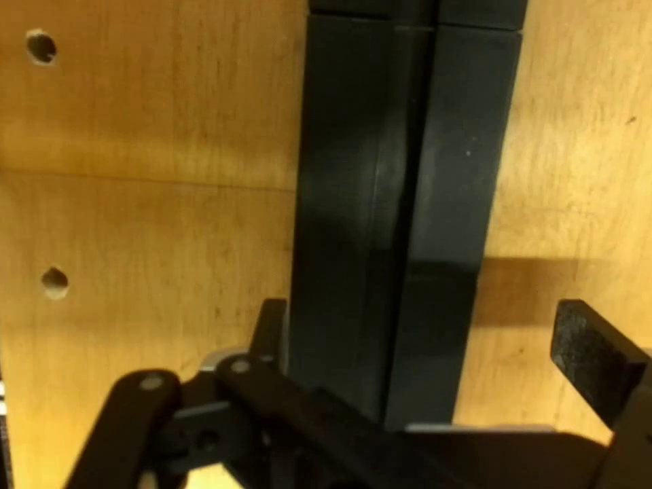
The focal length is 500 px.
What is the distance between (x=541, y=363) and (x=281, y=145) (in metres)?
0.13

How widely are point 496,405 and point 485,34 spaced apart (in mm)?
139

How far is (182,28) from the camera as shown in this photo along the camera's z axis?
0.525 feet

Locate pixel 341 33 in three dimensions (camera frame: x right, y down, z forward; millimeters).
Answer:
(5, -64, 152)

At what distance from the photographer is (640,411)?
91 mm

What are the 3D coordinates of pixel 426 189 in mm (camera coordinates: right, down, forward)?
(33, -18, 165)

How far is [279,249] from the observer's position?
18.1 cm

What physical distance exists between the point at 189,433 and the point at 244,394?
1.9cm

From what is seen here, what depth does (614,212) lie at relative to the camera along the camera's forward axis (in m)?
0.18

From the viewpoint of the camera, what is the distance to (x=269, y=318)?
139mm

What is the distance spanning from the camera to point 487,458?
8.7 centimetres

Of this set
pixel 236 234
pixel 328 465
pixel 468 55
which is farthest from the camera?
pixel 236 234

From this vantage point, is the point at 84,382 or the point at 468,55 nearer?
the point at 468,55

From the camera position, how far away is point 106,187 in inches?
6.86

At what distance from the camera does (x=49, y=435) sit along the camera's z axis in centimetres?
20.3

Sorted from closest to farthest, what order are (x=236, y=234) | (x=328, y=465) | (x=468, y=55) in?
(x=328, y=465)
(x=468, y=55)
(x=236, y=234)

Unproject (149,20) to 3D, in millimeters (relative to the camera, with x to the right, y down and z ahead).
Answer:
(-56, -71, 159)

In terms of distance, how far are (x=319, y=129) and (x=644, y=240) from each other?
0.411 ft

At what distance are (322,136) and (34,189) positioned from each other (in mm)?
102

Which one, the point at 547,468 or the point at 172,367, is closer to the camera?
the point at 547,468

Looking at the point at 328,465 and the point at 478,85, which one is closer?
the point at 328,465

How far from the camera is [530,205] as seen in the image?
0.18m

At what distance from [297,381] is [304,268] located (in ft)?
0.14
